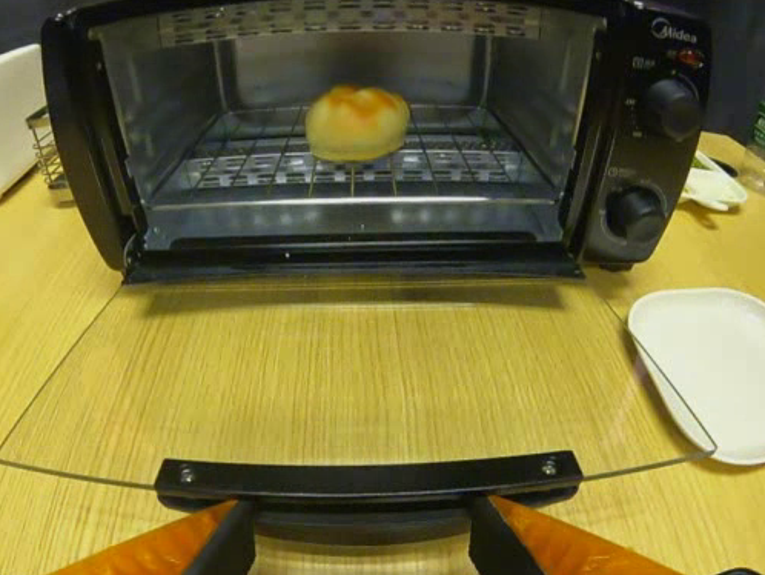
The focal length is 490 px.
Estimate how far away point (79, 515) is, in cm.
16.1
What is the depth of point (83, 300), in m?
0.268
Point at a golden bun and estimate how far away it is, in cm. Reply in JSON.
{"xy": [358, 122], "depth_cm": 27.2}
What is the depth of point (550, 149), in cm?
24.9
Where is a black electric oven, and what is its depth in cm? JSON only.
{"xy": [624, 132], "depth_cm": 19.7}
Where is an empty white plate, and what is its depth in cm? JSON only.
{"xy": [735, 372], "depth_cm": 20.9}
